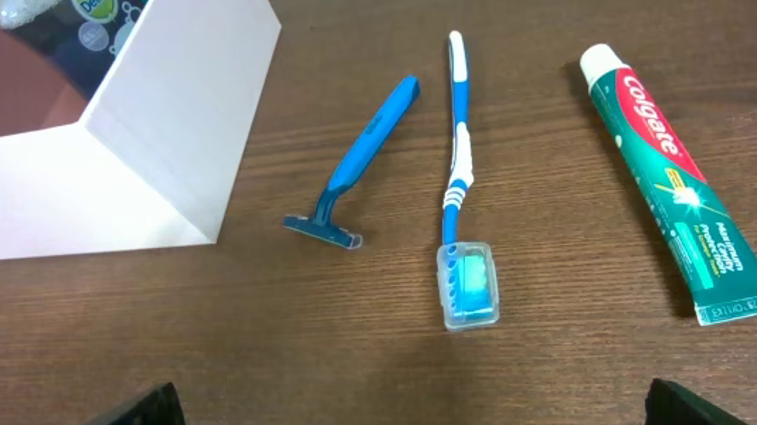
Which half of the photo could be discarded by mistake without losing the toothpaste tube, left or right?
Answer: Left
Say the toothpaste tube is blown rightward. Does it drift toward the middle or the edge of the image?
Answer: The edge
